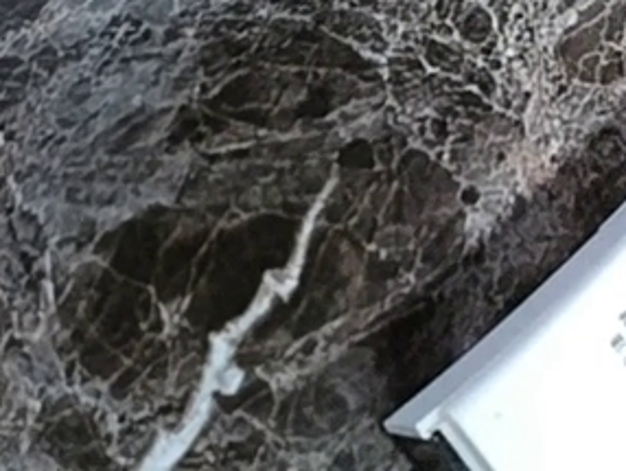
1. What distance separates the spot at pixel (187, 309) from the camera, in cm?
11.7 centimeters, roughly.
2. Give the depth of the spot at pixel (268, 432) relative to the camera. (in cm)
The spot at pixel (268, 432) sits about 11.5 centimeters away.
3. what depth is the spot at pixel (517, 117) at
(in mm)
132 millimeters, roughly.
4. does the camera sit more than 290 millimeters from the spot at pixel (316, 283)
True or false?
false
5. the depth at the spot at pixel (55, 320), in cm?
About 11.3 centimeters.
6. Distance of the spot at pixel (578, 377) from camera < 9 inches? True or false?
true
